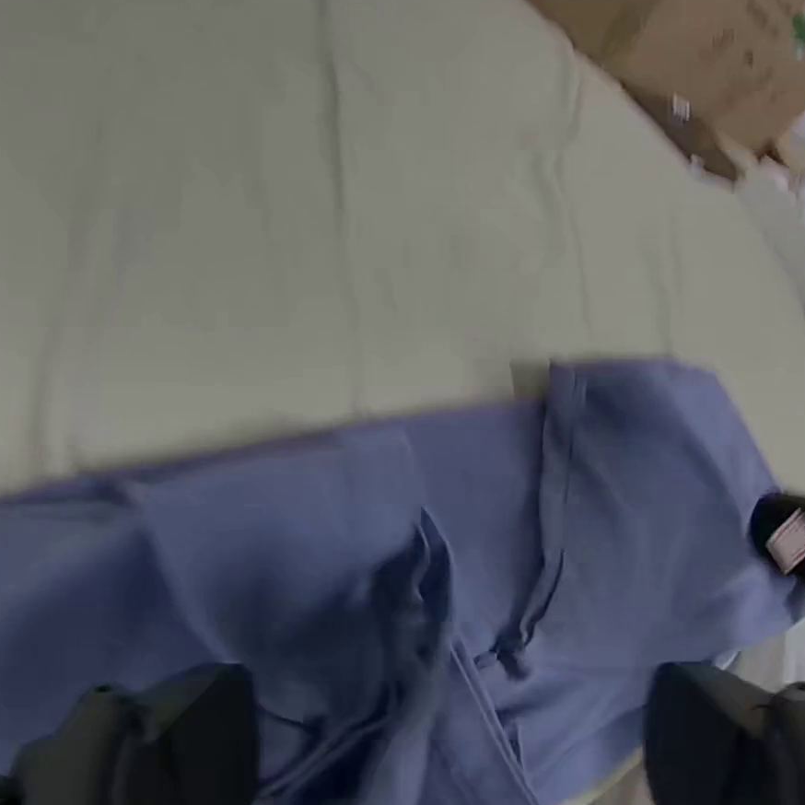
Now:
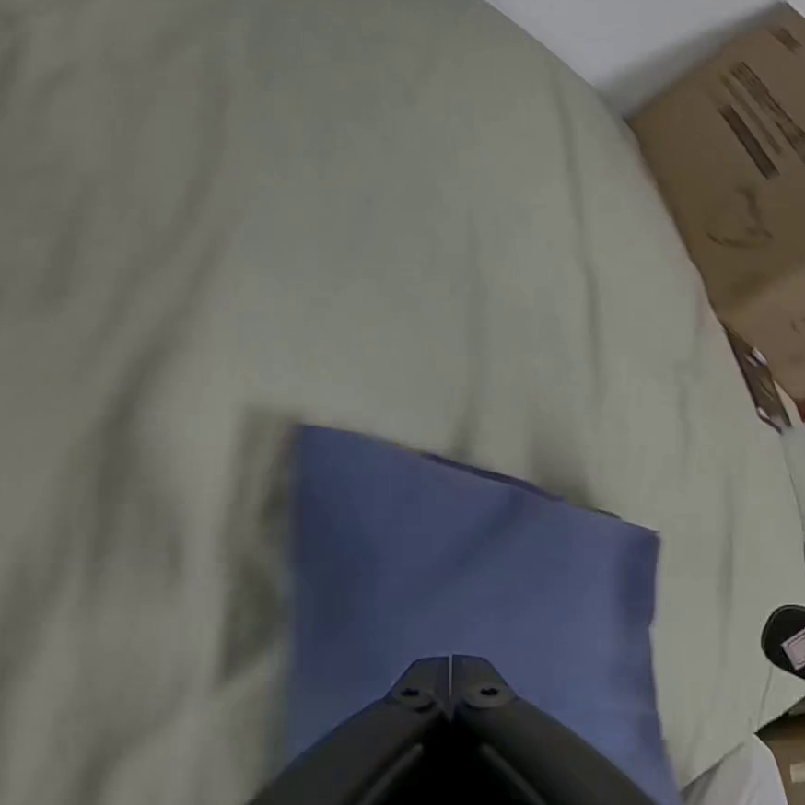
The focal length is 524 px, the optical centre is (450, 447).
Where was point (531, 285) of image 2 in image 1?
[214, 102]
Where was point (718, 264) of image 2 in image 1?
[585, 15]
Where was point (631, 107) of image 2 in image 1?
out of view
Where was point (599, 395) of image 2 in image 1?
[354, 195]
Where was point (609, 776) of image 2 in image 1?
on the gripper
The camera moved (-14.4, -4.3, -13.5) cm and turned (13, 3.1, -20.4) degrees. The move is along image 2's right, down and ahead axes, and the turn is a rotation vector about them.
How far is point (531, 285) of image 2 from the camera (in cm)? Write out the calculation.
Match in image 1: (214, 102)
Lens distortion: too large to triangulate
Depth ≈ 40.4 cm
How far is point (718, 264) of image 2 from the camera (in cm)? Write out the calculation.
Match in image 1: (585, 15)
Lens distortion: too large to triangulate
Depth ≈ 80.6 cm
